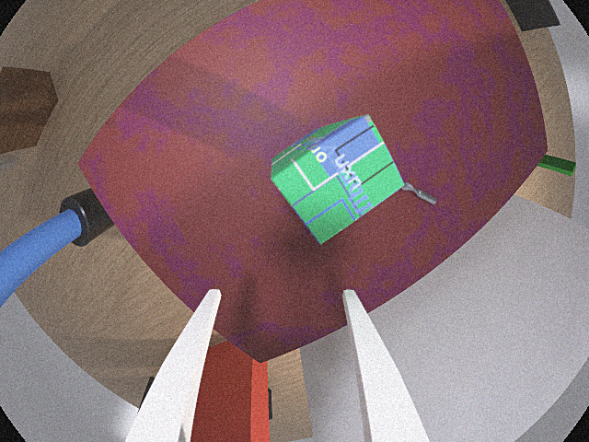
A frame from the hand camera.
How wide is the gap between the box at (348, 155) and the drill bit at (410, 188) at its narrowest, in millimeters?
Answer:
84
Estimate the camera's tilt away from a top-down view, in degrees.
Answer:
21
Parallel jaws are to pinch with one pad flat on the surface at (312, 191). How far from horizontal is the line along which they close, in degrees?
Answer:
90
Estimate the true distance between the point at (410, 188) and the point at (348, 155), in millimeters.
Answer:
212
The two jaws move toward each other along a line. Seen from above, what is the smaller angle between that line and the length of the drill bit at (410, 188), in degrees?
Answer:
20
